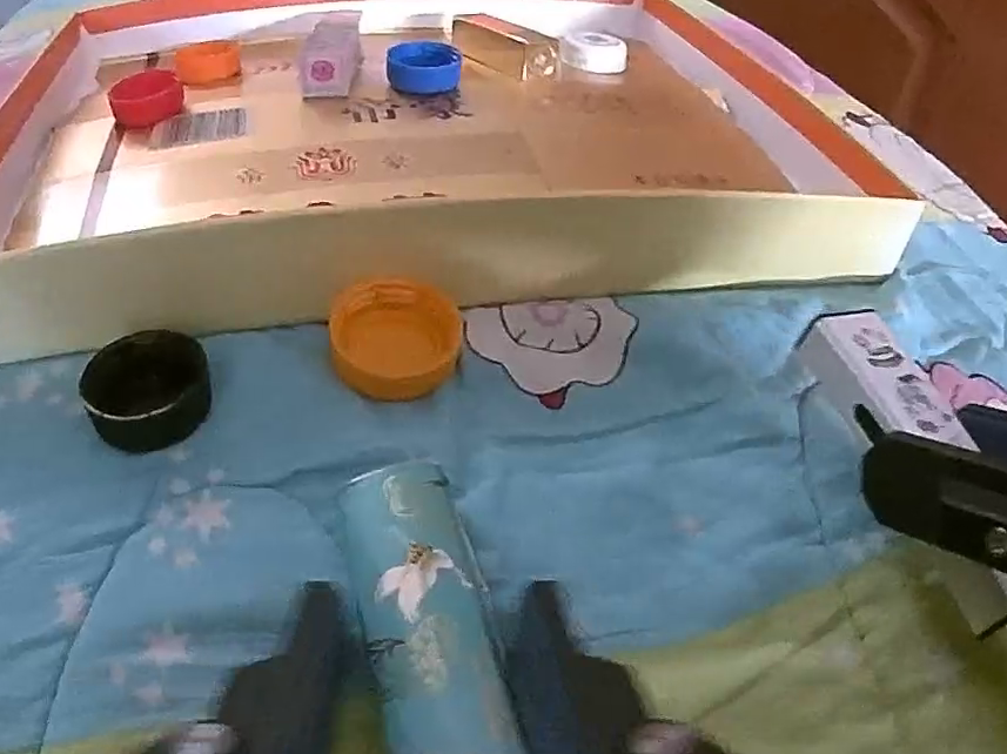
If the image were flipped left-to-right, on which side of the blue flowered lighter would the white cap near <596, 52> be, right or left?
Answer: left
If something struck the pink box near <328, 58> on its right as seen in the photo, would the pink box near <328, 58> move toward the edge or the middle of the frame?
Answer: the edge
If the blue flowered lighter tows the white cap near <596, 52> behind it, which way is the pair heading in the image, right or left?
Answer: left
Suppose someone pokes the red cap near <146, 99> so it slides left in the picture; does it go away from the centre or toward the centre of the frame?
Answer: away from the centre
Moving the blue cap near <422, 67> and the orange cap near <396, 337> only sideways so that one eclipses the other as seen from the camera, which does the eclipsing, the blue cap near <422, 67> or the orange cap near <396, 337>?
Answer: the orange cap
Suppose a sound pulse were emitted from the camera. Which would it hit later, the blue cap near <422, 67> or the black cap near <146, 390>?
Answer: the blue cap
